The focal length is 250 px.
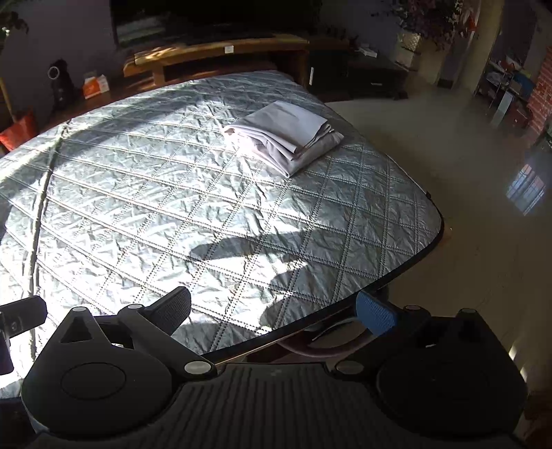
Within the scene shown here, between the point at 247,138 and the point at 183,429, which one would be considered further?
the point at 247,138

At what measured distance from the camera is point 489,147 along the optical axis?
150.5cm

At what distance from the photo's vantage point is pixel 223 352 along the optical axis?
0.225m

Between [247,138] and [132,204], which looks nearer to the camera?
[132,204]

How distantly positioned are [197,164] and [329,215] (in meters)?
0.213

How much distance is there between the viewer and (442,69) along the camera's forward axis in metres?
2.042

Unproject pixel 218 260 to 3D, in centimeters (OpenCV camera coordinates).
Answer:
(-6.3, 3.2, 28.4)

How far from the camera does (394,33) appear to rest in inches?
57.52

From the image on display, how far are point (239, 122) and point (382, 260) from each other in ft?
1.021

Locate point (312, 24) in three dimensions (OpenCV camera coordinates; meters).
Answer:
(0.209, -1.133, 1.062)

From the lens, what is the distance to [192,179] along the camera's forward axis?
1.176 feet

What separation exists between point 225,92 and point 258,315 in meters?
0.517

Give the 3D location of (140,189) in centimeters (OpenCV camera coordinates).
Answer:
(-19.9, -6.3, 34.4)

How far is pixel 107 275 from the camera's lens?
0.259 metres

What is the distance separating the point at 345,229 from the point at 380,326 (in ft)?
0.771

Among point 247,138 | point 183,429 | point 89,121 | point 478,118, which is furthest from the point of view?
point 478,118

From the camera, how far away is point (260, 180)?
1.202 ft

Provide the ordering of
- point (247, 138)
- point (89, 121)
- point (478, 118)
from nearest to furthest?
point (247, 138) → point (89, 121) → point (478, 118)

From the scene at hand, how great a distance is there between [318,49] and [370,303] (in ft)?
4.562

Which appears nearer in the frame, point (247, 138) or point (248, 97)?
point (247, 138)

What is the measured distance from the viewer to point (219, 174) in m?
0.370

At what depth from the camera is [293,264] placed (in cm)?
28.7

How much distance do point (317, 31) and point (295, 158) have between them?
1.357m
